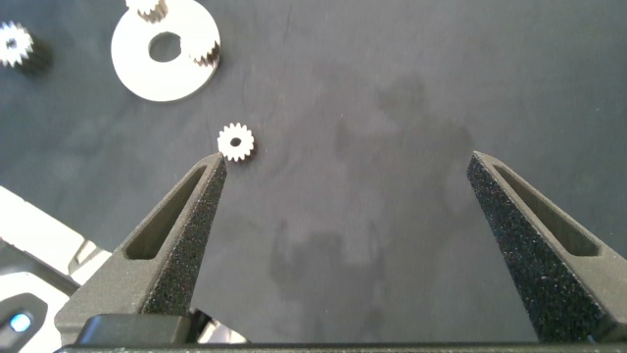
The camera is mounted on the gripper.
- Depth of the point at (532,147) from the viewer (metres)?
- About 0.389 m
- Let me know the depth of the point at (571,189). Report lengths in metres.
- About 0.381 m
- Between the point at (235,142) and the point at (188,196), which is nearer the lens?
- The point at (188,196)
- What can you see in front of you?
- I can see a dark surface with small white gears and a white disc with a hole towards the upper left, some white and black equipment at the lower left, and my two gripper fingers reaching in from the bottom.
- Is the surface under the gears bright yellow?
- No, the surface under the gears is dark grey.
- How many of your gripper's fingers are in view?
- Two of my gripper's fingers are in view.
